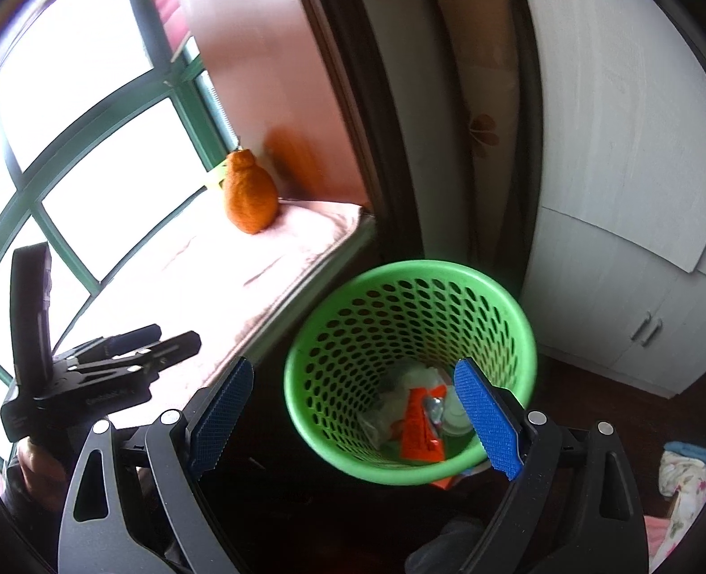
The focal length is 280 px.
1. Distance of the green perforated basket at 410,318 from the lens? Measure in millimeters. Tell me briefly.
Roughly 408 mm.
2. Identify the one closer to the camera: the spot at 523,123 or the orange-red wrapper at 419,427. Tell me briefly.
I'd say the orange-red wrapper at 419,427.
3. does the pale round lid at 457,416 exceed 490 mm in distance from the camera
No
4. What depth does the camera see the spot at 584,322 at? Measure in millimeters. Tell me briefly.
The depth is 483 mm.
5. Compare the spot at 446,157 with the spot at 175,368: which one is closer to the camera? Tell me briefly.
The spot at 175,368 is in front.
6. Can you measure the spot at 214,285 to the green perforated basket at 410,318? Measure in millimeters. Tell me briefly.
Somewhere around 304 mm.
